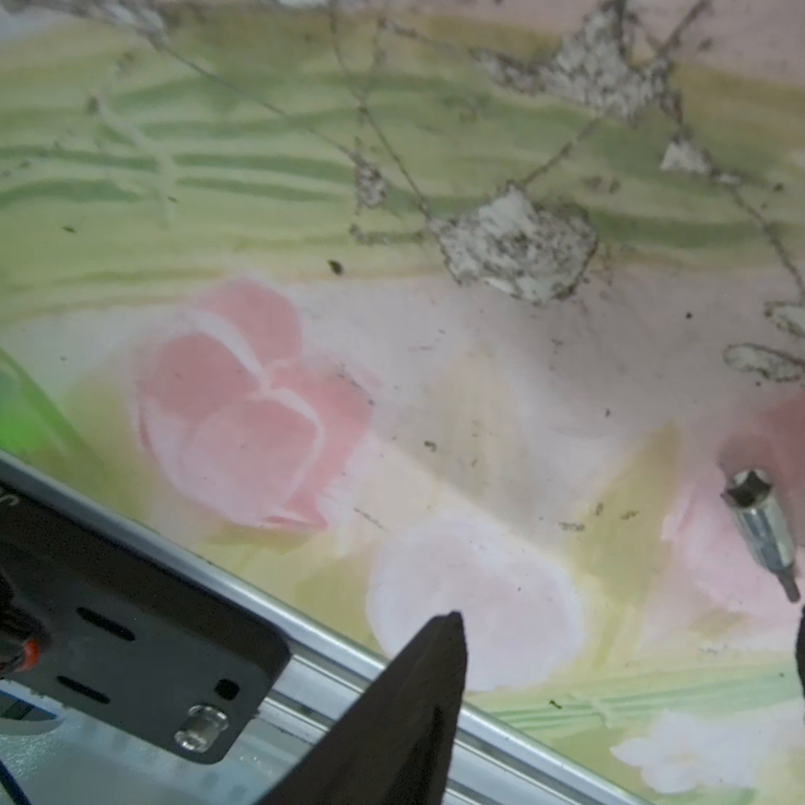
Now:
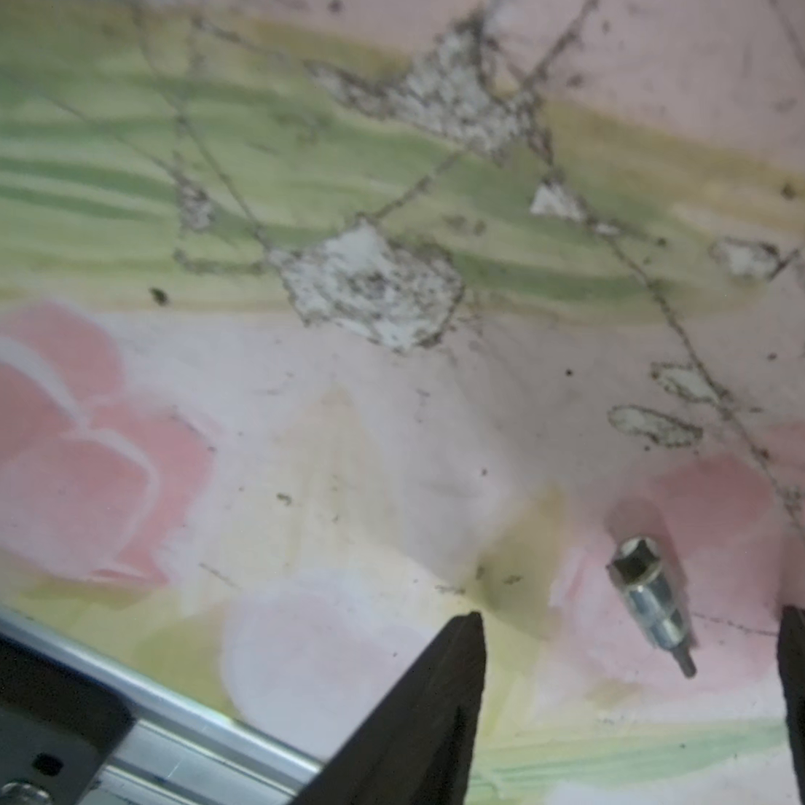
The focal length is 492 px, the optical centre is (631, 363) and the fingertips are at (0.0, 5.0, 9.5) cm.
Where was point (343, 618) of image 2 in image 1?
[475, 555]
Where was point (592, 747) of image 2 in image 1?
[695, 676]
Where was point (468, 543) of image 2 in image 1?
[590, 481]
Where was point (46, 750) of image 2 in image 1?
[227, 676]
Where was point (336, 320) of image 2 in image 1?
[484, 279]
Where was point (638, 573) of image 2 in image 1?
[749, 501]
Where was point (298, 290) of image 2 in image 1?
[452, 254]
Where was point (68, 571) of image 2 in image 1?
[245, 519]
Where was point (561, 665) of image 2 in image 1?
[669, 596]
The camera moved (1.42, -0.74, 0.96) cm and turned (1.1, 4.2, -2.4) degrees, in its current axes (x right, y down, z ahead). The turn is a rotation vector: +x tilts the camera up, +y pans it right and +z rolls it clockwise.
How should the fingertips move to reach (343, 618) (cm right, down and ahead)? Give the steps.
Match in image 1: (475, 555)
Lens distortion: small
With the camera's turn undone = (475, 555) rotated by (-1.1, -4.2, 2.4) degrees = (424, 564)
Parallax in x = 424 - 343 = 81 px
Pixels from centre = 424 - 631 = -207 px
Depth = (focal length · move right - pixels from centre · move ahead) / parallax = (492 · 1.42 - (-207) · 0.96) / 81 = (698.64 - (-198.72)) / 81 = 897.36 / 81 = 11.1 cm
Right of the camera ≈ -6.5 cm
Down from the camera ≈ 5.4 cm
Offset = (right, down, depth) - fingertips = (-6.5, 5.4, 11.1) - (0.0, 5.0, 9.5) = (-6.5, 0.4, 1.6) cm
Between the fingers? no
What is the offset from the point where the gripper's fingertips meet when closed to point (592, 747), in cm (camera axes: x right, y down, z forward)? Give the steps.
Match in image 1: (695, 676)
Lens distortion: small
With the camera's turn undone = (695, 676) rotated by (-1.1, -4.2, 2.4) degrees = (646, 689)
Parallax in y = 689 - 747 = -58 px
Pixels from centre = 689 - 363 = 326 px
Depth = (focal length · move down - pixels from centre · move ahead) / parallax = (492 · (-0.74) - 326 · 0.96) / (-58) = (-364.08 - 312.96) / (-58) = -677.04 / (-58) = 11.7 cm
Right of the camera ≈ -0.9 cm
Down from the camera ≈ 8.6 cm
Offset = (right, down, depth) - fingertips = (-0.9, 8.6, 11.7) - (0.0, 5.0, 9.5) = (-0.9, 3.6, 2.2) cm
Between the fingers? no
